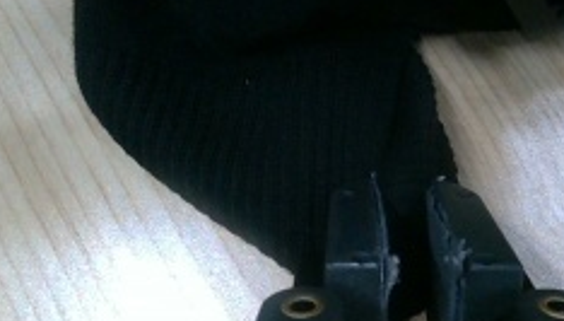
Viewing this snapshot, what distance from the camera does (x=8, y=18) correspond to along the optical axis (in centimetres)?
16.2

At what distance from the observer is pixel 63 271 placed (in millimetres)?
131

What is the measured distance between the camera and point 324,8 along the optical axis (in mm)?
118

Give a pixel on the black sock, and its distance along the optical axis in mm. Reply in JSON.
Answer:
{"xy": [251, 95], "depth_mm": 122}

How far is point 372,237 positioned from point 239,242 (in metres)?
0.042

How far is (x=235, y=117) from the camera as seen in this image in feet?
0.391

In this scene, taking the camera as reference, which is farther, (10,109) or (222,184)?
(10,109)

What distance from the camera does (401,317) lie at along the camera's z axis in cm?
8.9

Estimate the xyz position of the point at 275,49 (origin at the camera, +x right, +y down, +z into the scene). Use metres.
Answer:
(-0.001, -0.025, 0.123)

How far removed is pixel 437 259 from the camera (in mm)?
83

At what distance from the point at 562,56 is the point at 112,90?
4.19 inches

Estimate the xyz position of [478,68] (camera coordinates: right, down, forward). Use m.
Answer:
(0.048, -0.023, 0.126)

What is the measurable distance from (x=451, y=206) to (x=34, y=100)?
0.381 ft

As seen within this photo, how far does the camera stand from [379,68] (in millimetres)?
117

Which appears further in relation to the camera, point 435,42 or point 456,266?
point 435,42

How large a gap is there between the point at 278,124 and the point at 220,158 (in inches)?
0.57

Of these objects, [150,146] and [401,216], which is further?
[150,146]

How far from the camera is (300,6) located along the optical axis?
117 millimetres
